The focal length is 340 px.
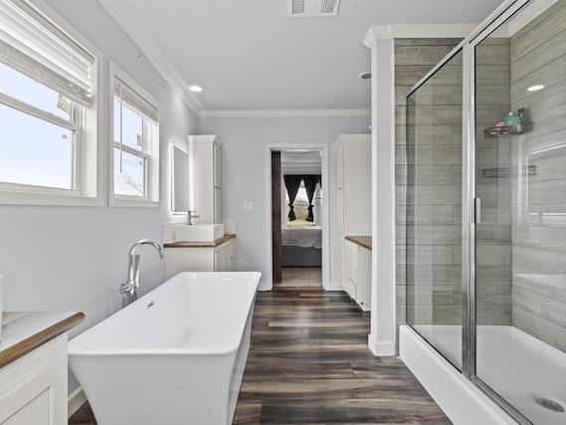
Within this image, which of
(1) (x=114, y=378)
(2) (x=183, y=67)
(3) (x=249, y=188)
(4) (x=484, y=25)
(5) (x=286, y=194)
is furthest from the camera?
(5) (x=286, y=194)

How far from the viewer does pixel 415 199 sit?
8.23ft

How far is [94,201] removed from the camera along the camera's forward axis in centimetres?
202

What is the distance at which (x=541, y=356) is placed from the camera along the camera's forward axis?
5.66 ft

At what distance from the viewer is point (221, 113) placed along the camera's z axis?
4567 mm

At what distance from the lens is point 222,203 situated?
4.61 meters

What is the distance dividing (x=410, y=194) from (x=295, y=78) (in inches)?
66.9

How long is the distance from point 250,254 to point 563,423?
3646 mm

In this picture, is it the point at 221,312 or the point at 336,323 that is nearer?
the point at 221,312

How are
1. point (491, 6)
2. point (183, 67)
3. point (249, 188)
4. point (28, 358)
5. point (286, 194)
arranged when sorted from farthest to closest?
point (286, 194)
point (249, 188)
point (183, 67)
point (491, 6)
point (28, 358)

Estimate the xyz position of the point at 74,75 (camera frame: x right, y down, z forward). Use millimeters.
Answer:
(-1171, -769, 1902)

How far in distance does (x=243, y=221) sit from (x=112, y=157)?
2.47 meters

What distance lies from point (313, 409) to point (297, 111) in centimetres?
360

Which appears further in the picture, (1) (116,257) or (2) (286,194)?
(2) (286,194)

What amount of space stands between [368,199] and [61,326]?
3646 millimetres

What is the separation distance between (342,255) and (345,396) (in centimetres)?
243

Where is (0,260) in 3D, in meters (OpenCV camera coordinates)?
(-1.16, 0.20, 1.39)

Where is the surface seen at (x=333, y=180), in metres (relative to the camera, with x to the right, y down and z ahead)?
(0.68, -0.43, 4.59)

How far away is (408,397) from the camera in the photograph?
1991 mm

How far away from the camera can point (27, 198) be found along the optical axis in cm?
151

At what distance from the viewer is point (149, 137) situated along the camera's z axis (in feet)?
10.1

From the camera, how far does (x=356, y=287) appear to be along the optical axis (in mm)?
3691

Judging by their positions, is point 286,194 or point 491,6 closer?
point 491,6
